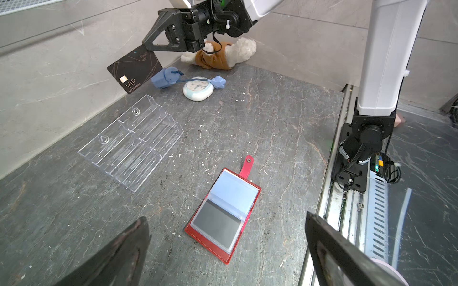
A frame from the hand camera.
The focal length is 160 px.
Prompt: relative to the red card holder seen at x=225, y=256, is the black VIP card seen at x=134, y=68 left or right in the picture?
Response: left

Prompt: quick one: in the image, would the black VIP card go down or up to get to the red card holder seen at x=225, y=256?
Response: down

